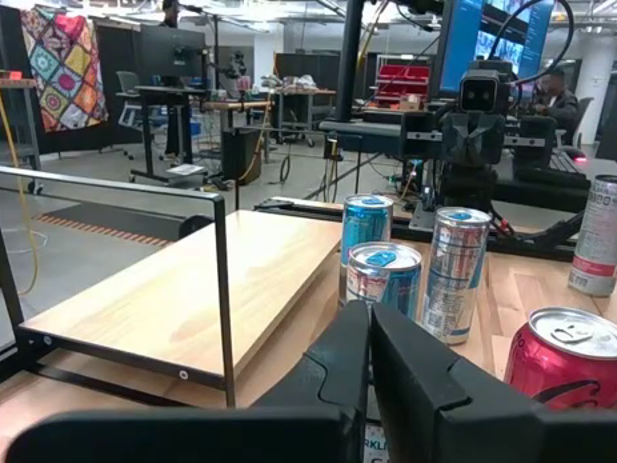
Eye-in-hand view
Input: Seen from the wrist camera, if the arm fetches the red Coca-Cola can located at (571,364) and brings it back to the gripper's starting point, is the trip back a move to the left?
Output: Yes
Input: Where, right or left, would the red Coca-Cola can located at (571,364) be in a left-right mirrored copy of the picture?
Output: Left
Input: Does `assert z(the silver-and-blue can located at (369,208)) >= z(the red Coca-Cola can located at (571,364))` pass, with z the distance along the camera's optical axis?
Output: Yes
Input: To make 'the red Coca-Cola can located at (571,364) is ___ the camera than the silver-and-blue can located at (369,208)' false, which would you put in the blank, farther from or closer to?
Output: Farther from
